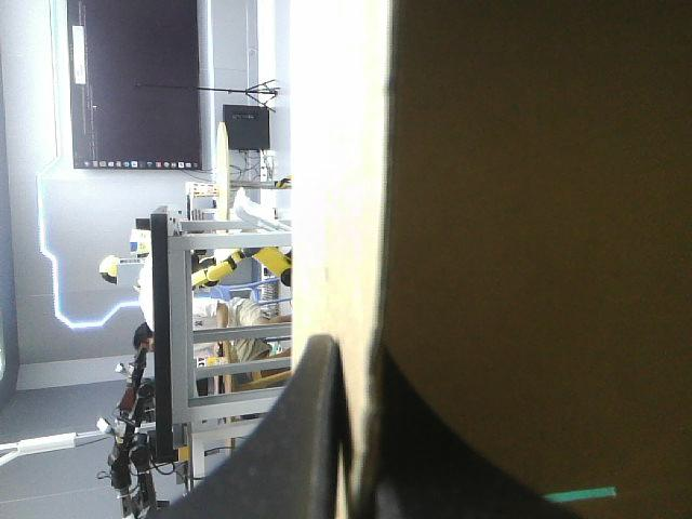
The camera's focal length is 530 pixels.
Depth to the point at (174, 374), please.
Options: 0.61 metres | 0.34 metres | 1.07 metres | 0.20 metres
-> 1.07 metres
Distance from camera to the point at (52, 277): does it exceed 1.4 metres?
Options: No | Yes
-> Yes
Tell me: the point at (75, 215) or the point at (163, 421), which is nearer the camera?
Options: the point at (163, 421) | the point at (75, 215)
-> the point at (163, 421)
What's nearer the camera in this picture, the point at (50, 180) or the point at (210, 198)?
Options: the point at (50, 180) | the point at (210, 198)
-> the point at (210, 198)
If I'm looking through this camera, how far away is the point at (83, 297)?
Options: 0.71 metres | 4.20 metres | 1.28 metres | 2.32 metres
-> 2.32 metres
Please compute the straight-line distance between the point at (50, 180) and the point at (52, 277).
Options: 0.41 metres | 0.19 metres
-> 0.41 metres
